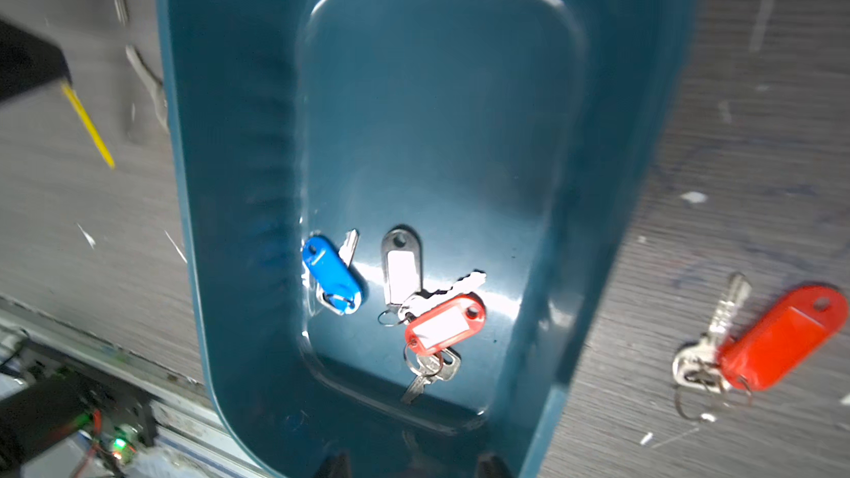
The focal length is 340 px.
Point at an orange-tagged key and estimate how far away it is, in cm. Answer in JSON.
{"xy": [810, 313], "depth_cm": 13.4}
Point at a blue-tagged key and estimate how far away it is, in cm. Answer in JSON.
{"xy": [339, 291], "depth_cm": 20.5}
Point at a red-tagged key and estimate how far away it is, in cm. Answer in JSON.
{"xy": [448, 324], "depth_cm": 18.9}
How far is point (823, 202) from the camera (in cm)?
12.5
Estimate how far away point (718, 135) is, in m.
0.13
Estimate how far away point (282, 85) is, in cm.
16.4
